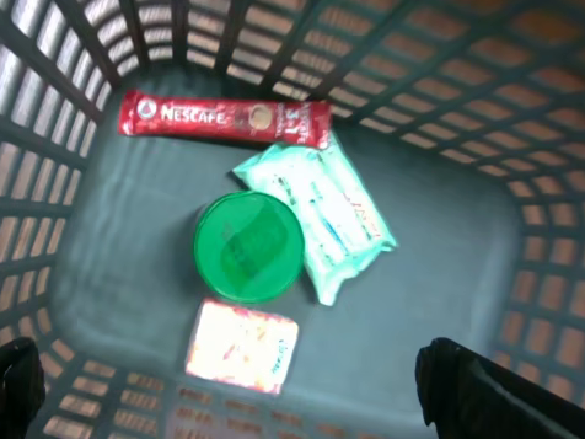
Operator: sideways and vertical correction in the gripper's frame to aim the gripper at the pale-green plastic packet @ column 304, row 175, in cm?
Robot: 5.0 right / 2.8 down
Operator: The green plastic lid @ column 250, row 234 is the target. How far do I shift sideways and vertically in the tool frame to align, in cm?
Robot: 0.9 right / 3.7 down
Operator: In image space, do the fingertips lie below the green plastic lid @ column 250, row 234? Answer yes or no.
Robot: yes
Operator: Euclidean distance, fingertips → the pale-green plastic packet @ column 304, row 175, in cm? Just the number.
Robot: 21.3
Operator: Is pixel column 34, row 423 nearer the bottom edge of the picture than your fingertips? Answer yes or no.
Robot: yes
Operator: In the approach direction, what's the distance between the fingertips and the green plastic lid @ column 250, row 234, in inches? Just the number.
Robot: 5.2
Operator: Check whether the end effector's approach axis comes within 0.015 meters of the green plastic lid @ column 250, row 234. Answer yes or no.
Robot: no
